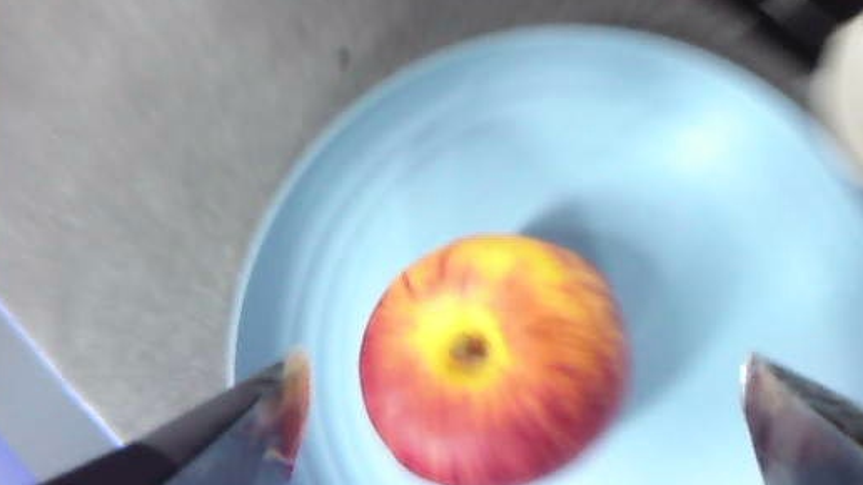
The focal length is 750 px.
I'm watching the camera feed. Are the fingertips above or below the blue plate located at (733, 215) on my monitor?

The fingertips appear below the blue plate located at (733, 215) in the camera image.

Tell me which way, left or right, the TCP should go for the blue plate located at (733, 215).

I'd say right.

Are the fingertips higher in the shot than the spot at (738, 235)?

No.

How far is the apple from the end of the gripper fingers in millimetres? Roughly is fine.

49 mm.

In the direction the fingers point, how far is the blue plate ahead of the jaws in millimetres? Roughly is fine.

105 mm from the fingertips.

